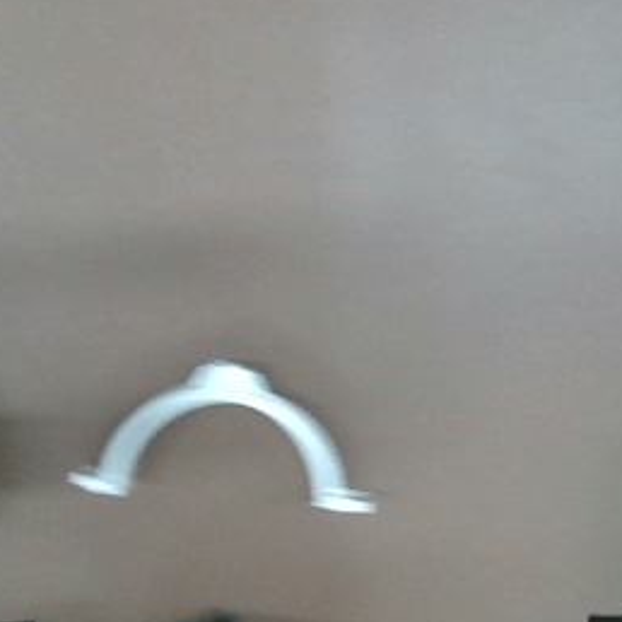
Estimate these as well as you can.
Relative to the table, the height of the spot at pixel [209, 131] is 0 millimeters.
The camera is 499 millimeters above the table.
